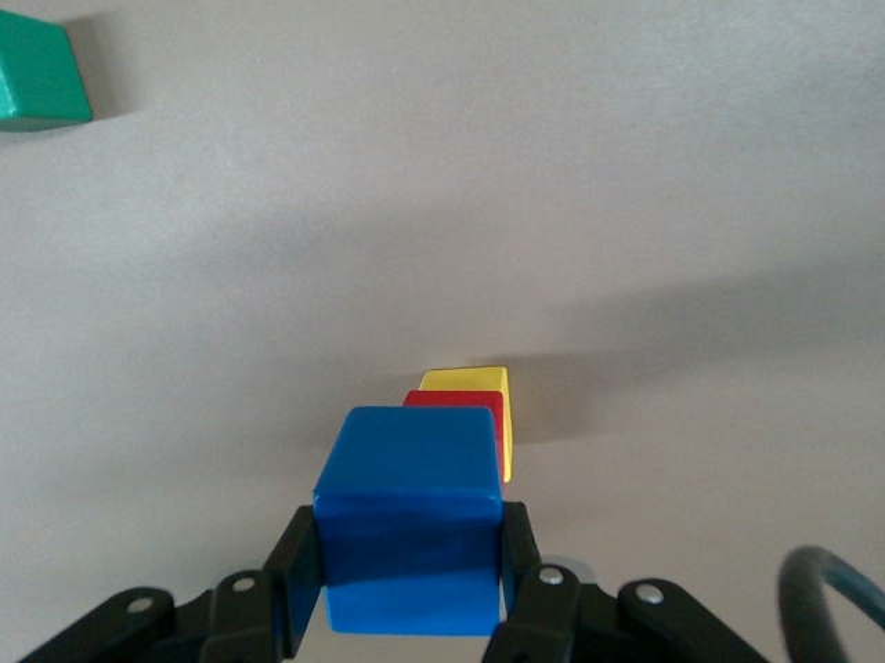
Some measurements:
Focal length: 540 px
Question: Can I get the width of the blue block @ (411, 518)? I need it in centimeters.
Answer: In reality, the blue block @ (411, 518) is 4.9 cm wide.

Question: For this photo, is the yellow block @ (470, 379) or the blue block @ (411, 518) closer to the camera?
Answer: In the comparison between the yellow block @ (470, 379) and the blue block @ (411, 518), the closer to the camera is the blue block.

